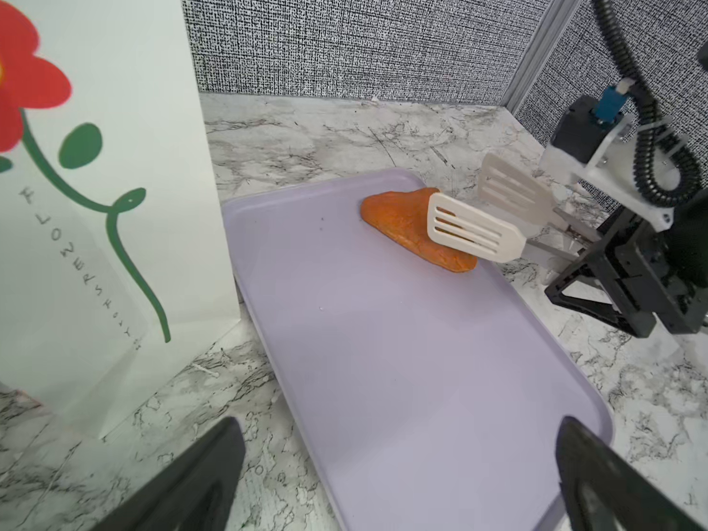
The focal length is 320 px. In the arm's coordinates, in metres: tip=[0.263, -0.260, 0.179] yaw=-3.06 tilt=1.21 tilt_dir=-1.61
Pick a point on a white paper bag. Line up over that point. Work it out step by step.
White paper bag: pixel (82, 291)
Going straight down, the gripper lands at: (316, 503)
Error right in the picture: about -0.128 m
Error up in the picture: about 0.060 m
Picture right, in the arm's axes = (cos(yaw), sin(yaw)) = (cos(-3.06), sin(-3.06)) = (-0.997, -0.082)
Picture up, in the arm's axes = (-sin(yaw), cos(yaw)) = (0.082, -0.997)
Move = error right * picture right + error up * picture up = -0.128 * (-0.997, -0.082) + 0.060 * (0.082, -0.997) = (0.133, -0.049) m
Target = tip + move = (0.263, -0.260) + (0.133, -0.049) = (0.396, -0.309) m
Distance to move = sqrt(0.133^2 + (-0.049)^2) = 0.142 m
Already lined up (within 0.02 m)? 0.142 >= 0.02, so no
